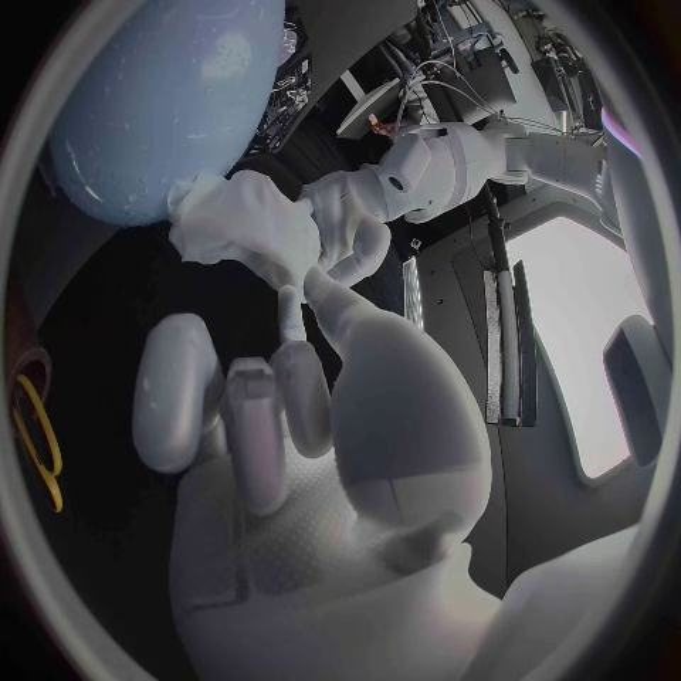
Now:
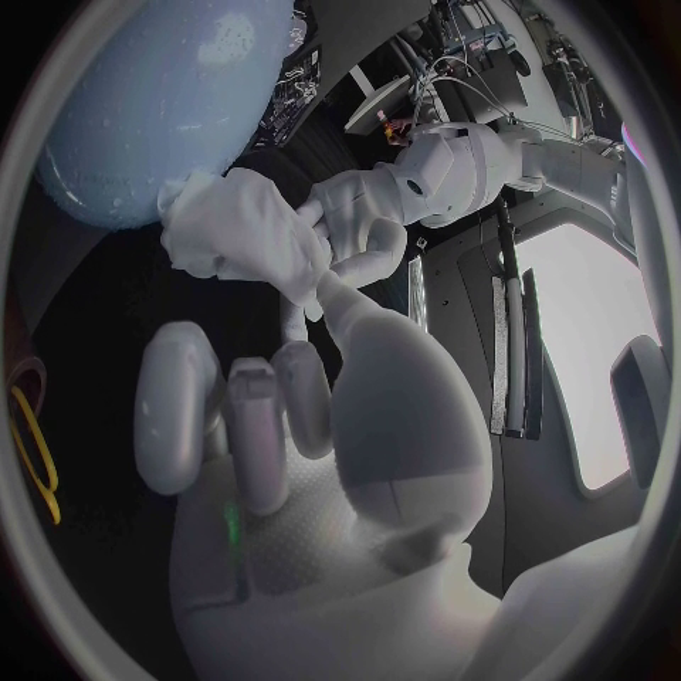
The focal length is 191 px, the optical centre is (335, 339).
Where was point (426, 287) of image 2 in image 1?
[421, 287]
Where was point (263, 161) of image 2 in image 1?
[258, 166]
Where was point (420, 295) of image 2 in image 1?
[416, 295]
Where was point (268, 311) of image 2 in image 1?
[265, 314]
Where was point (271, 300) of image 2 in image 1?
[268, 303]
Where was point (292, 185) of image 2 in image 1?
[286, 185]
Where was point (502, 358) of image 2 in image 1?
[495, 348]
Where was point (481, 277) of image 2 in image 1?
[474, 273]
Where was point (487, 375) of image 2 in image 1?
[482, 368]
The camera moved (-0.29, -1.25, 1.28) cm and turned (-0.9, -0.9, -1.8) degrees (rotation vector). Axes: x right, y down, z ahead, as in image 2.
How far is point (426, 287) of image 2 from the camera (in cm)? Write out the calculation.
Match in image 1: (421, 287)
Lens distortion: too large to triangulate
Estimated depth ≈ 216.3 cm
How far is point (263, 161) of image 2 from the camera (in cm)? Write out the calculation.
Match in image 1: (258, 166)
Lens distortion: too large to triangulate
Estimated depth ≈ 81.2 cm
